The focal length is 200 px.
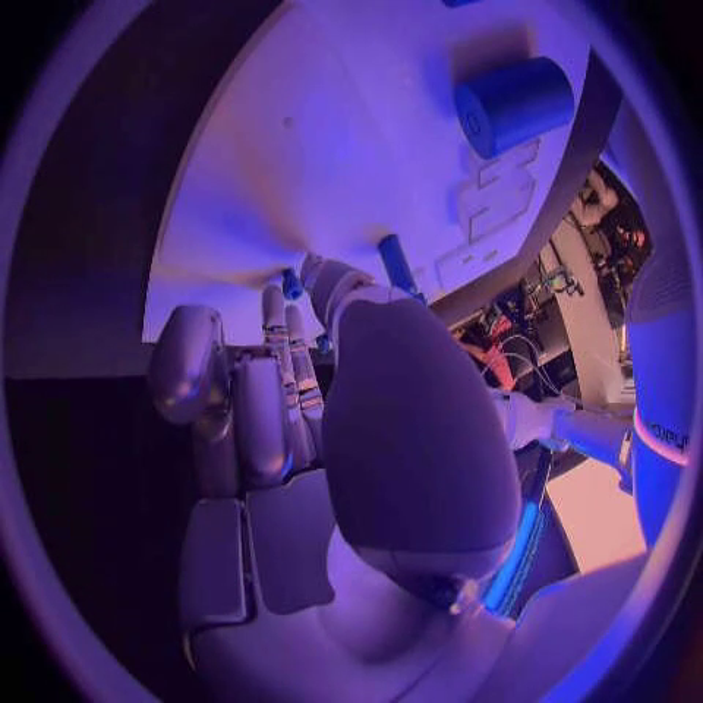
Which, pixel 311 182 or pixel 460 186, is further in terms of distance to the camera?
pixel 460 186

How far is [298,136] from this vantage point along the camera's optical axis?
2.47 inches

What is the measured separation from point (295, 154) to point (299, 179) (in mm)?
12

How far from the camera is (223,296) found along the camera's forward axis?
0.130 metres

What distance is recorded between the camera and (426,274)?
229mm

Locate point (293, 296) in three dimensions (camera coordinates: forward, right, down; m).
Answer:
(0.129, -0.036, -0.029)

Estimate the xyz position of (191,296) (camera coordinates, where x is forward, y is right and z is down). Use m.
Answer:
(0.113, -0.111, -0.030)

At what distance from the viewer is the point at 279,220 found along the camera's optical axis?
0.097 meters

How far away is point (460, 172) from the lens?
102 mm

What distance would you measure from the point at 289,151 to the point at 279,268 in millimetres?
72

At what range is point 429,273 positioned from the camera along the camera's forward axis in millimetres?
227

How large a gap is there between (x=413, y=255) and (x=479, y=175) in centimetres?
9.2

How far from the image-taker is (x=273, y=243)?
4.31 inches

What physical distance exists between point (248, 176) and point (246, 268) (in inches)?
2.23

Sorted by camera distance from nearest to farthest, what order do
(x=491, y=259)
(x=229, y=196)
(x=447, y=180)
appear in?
(x=229, y=196) < (x=447, y=180) < (x=491, y=259)

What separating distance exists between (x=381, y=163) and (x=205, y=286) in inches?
4.97

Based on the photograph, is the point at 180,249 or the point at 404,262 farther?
the point at 404,262

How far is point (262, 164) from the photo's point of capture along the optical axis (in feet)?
0.219

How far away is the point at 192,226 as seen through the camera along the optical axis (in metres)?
0.073

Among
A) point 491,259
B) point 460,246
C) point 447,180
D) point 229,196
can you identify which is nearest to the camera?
point 229,196

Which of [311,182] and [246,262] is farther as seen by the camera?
[246,262]

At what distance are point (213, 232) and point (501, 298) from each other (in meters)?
0.826

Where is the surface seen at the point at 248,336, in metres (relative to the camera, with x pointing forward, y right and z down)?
(0.201, -0.108, -0.012)
